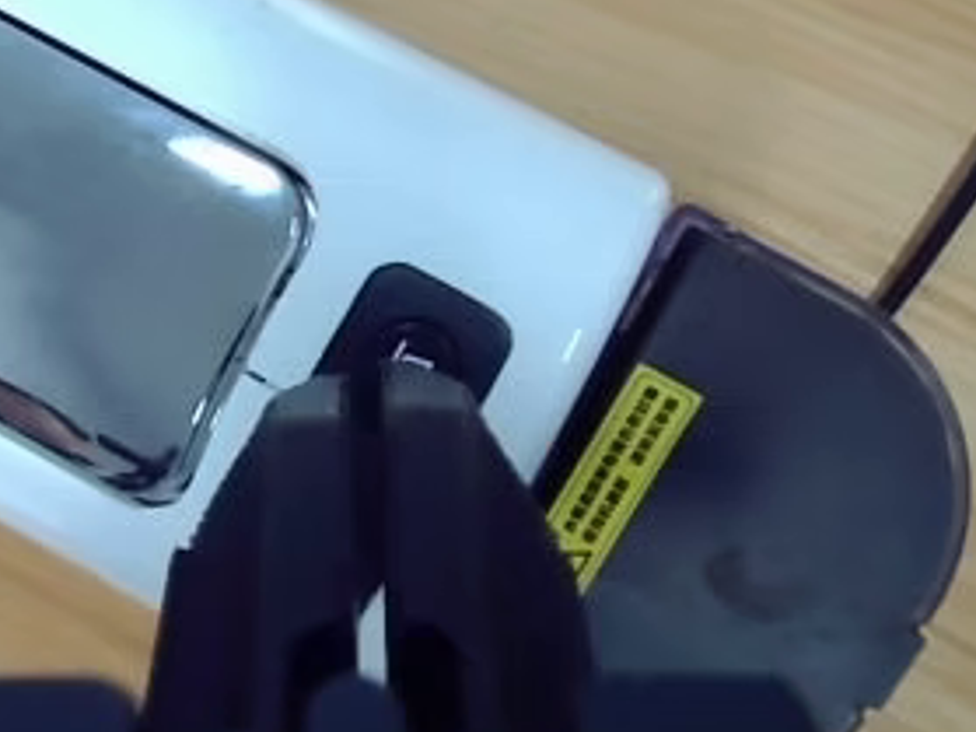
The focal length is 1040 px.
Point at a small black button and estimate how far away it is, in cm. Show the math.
Pixel: (411, 316)
Endpoints: (346, 314), (508, 342)
Size in pixels = √((508 - 346)² + (342 - 314)²) = 164 px
Physical size ≈ 2.1 cm
Distance from the camera = focal length · physical size / size in pixels = 1040 · 2.1 / 164 = 13.3 cm
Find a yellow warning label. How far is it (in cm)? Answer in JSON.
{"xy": [652, 411], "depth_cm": 17.9}
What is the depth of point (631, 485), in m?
0.181
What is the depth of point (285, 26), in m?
0.145
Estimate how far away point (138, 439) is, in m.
0.139
